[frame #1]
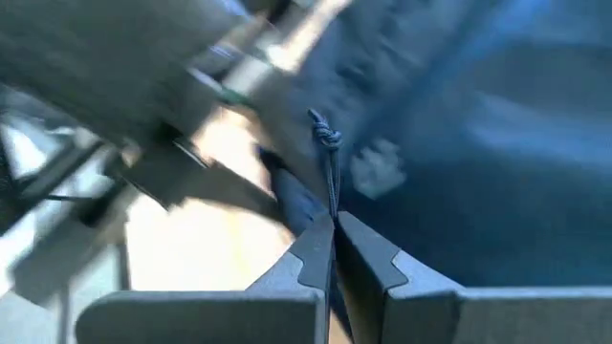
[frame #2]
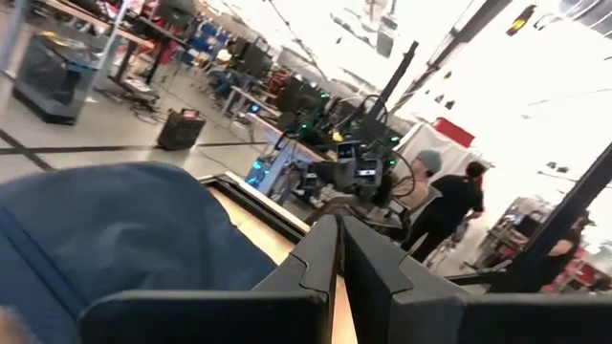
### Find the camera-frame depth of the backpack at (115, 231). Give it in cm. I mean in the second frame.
Approximately 35.0cm.

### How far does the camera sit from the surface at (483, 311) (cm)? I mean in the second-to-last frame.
Approximately 3.5cm.

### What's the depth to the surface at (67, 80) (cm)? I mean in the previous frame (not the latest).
Approximately 11.1cm.

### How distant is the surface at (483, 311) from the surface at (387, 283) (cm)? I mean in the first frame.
Approximately 2.6cm.

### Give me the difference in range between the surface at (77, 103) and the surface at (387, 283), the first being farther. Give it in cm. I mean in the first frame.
Approximately 5.5cm.

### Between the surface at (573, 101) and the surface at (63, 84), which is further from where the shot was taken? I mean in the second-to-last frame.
The surface at (573, 101).

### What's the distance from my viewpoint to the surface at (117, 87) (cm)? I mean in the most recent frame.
Approximately 430.7cm.

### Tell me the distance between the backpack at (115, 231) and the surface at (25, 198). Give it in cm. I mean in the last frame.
Approximately 8.9cm.

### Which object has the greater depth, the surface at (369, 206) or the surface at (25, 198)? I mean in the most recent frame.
The surface at (369, 206).

